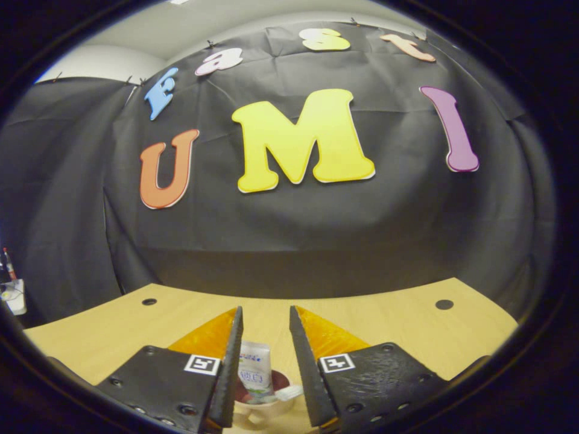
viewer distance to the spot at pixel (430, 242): 41.4 centimeters
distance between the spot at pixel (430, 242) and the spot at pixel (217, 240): 60.4 centimeters
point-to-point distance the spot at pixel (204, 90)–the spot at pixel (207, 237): 66.6 centimeters
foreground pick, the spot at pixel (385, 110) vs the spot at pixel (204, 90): the spot at pixel (385, 110)
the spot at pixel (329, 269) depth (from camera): 47.9 centimeters
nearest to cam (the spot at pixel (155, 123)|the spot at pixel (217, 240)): the spot at pixel (217, 240)
